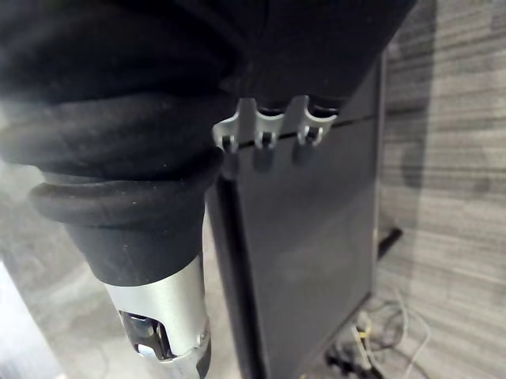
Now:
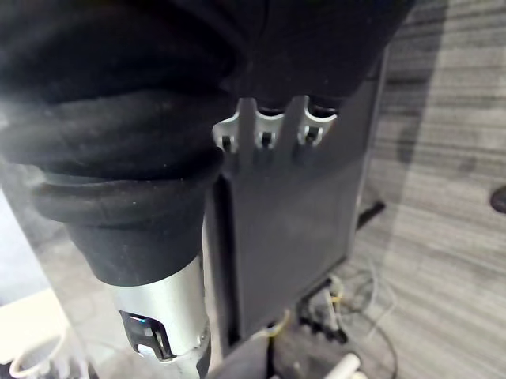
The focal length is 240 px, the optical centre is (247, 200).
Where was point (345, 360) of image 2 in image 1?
out of view
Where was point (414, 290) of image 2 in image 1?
[448, 319]
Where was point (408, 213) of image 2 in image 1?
[427, 238]
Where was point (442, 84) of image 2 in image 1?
[440, 110]
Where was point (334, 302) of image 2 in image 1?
[362, 338]
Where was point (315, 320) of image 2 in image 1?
[345, 359]
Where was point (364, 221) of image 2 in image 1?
[384, 250]
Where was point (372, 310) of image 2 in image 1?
[406, 344]
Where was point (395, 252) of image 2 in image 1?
[421, 280]
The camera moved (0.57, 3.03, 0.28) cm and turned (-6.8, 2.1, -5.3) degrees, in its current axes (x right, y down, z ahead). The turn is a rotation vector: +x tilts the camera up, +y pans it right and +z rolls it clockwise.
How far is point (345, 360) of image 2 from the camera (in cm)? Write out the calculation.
Same point in image 1: out of view, so can't triangulate
Depth: about 95.4 cm
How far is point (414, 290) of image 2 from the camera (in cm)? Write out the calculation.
Same point in image 1: (448, 319)
Lens distortion: small
Without the rotation = (448, 319) rotated by (6.8, -2.1, 5.3) degrees = (414, 299)
Shift in y = 299 - 290 = 9 px, too small to triangulate
Depth: about 71.4 cm
